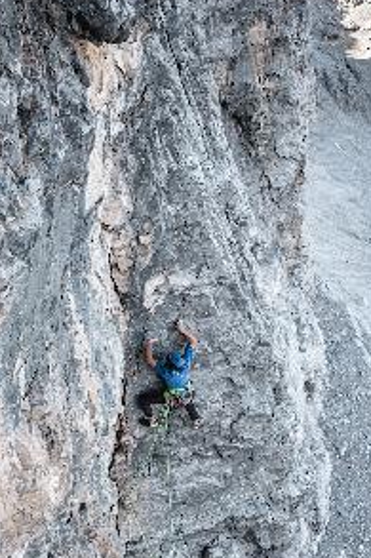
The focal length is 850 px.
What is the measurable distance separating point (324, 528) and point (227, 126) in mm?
4437

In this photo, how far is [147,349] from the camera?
279 inches

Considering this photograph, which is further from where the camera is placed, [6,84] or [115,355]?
[115,355]

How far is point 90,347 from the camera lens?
253 inches

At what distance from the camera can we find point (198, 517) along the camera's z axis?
7332 millimetres

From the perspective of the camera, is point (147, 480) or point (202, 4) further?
point (202, 4)

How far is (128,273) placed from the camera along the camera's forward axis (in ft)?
23.3

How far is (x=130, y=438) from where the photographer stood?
7.07 meters

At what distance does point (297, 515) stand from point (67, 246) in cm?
358

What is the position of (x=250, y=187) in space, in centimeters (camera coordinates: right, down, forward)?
(73, -102, 965)

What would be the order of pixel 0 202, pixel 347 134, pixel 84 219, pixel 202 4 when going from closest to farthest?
pixel 0 202 < pixel 84 219 < pixel 202 4 < pixel 347 134

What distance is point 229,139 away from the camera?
9350 millimetres

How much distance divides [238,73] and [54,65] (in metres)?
4.02

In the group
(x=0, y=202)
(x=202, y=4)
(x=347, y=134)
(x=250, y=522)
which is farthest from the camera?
(x=347, y=134)

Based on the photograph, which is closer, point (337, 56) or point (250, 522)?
point (250, 522)

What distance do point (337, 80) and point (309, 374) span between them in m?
19.3

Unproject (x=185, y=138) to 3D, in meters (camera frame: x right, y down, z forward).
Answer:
(0.00, -1.18, 7.29)

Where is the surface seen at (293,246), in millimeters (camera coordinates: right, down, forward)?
(1348, -392, 10564)

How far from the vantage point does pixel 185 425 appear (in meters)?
7.33

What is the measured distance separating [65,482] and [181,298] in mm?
1960

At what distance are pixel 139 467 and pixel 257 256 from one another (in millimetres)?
2732

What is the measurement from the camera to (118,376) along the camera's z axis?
6.88 metres

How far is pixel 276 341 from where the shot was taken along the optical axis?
318 inches
